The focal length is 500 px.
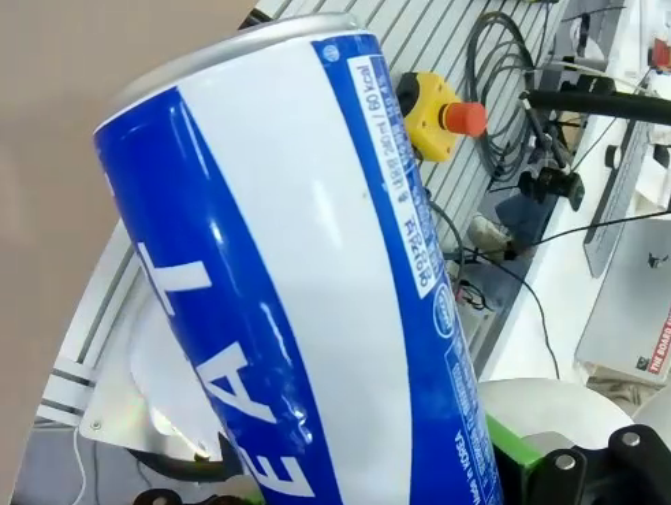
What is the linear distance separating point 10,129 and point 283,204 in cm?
16.7

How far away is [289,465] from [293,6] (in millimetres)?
363

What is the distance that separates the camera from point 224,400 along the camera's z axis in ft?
0.284

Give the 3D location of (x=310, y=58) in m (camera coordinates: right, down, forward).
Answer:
(-0.004, -0.029, 0.070)

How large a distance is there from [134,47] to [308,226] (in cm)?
17.7

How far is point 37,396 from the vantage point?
21.4cm

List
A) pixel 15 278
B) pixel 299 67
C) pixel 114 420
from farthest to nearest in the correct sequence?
pixel 114 420, pixel 15 278, pixel 299 67

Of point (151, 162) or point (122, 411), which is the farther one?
point (122, 411)

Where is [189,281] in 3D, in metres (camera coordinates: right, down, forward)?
(-0.024, 0.005, 0.078)

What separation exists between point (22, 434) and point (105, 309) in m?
0.124

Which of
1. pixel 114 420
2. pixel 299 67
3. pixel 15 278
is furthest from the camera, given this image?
pixel 114 420

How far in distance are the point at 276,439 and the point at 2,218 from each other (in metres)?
0.171

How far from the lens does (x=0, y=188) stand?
0.177 meters

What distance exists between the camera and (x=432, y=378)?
8.6 centimetres

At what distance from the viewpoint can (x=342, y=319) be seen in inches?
3.11

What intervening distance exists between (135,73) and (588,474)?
22.8cm

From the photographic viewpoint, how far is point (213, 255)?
0.075 meters

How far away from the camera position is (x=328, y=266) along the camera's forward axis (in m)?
0.076

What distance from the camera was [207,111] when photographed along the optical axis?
69mm

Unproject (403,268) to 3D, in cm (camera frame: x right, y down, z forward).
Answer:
(1.1, 0.3, 8.1)

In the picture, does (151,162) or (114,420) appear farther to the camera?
(114,420)

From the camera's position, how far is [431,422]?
3.42 inches

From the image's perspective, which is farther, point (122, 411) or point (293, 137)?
point (122, 411)
